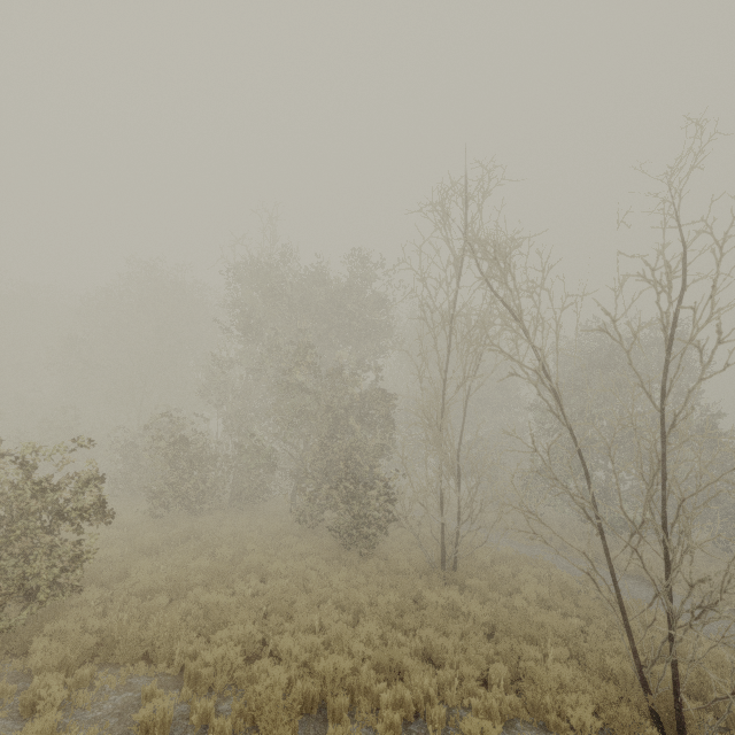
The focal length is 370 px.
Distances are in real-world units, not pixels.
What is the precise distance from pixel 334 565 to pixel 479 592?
4545mm

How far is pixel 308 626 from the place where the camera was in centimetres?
779

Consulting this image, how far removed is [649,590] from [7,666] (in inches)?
706

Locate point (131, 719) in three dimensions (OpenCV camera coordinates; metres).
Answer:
(-3.43, 5.12, 5.34)

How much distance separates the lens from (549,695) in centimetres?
614

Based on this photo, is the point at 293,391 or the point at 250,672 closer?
the point at 250,672

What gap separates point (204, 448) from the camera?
18312 millimetres

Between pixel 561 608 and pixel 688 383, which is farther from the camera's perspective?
pixel 688 383

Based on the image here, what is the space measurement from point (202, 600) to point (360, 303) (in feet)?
47.7

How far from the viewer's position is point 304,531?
16.0m

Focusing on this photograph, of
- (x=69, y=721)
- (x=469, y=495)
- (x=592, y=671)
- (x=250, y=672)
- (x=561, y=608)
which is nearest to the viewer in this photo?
(x=69, y=721)

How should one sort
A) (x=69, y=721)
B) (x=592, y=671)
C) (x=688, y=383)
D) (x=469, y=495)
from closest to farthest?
(x=69, y=721)
(x=592, y=671)
(x=469, y=495)
(x=688, y=383)

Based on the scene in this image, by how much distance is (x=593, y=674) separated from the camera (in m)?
7.23

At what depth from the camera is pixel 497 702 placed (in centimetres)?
599

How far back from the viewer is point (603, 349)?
20.0 m

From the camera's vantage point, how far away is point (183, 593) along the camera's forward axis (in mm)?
9258

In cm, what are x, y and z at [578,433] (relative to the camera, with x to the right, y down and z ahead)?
(1052, 330, 1834)

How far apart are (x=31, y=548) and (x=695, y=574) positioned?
21.6 m

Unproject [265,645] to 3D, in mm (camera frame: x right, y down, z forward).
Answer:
(-2148, 5885, 7766)

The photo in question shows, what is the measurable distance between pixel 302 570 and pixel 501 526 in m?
14.6

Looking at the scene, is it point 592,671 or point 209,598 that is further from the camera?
point 209,598

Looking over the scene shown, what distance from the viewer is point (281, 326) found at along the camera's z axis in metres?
18.6
